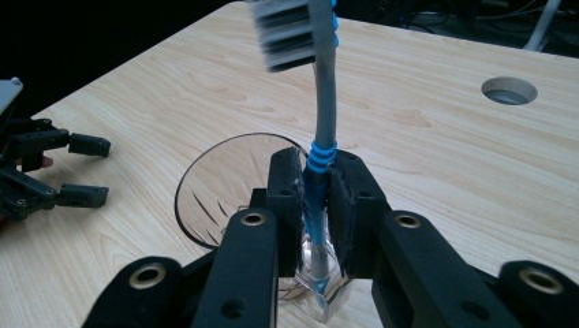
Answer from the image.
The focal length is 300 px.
the spot at 58,201 depth estimate ... 273 millimeters
real distance the mug seen at 226,185 to the spot at 363,15 ... 1447 millimeters
point-to-point distance the spot at 302,130–the spot at 101,122 ... 288 millimeters
further back: the spot at 210,140 or the mug seen at 226,185 ... the spot at 210,140
